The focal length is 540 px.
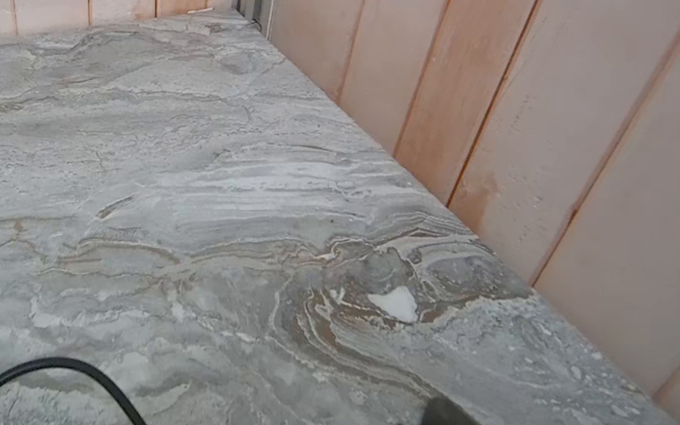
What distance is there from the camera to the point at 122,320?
0.23m

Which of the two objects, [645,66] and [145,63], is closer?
[645,66]

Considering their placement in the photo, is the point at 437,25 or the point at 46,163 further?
the point at 437,25

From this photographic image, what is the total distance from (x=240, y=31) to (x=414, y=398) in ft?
1.03

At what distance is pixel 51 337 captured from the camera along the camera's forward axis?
0.21 m

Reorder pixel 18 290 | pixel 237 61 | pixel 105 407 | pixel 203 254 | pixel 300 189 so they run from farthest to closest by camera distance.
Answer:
pixel 237 61, pixel 300 189, pixel 203 254, pixel 18 290, pixel 105 407

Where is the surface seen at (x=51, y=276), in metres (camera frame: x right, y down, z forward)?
(-0.134, 0.031, 0.235)

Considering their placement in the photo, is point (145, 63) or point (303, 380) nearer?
point (303, 380)

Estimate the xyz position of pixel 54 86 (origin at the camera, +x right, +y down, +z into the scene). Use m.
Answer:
(-0.199, -0.082, 0.341)

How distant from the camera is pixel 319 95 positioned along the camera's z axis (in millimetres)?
405

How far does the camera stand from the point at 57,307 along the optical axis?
22.6 cm

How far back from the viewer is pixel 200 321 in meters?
0.24

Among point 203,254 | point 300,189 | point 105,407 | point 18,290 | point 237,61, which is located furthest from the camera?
point 237,61

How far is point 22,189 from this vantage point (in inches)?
10.52

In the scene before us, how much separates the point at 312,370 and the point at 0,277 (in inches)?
5.74

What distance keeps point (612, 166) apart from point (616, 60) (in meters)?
0.05

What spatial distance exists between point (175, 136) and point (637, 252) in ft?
0.81

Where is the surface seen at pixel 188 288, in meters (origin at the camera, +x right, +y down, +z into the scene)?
(-0.071, 0.035, 0.254)

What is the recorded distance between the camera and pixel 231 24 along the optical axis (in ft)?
1.52

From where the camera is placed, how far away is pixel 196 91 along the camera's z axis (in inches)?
14.79

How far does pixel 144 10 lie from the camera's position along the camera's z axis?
1.571ft

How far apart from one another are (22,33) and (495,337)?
41.7 cm

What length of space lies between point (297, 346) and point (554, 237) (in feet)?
0.61
